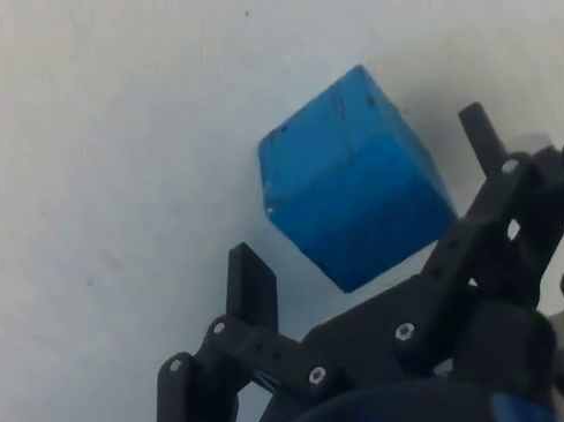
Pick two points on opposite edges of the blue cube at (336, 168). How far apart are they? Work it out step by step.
Physical span ≈ 6.7 cm
Edge pixels: (294, 114), (405, 257)
Apparent span = sqrt((405 - 294)^2 + (257 - 114)^2) = 181 px
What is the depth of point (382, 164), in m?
0.225
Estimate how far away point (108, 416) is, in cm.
37.0
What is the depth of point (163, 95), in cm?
25.6
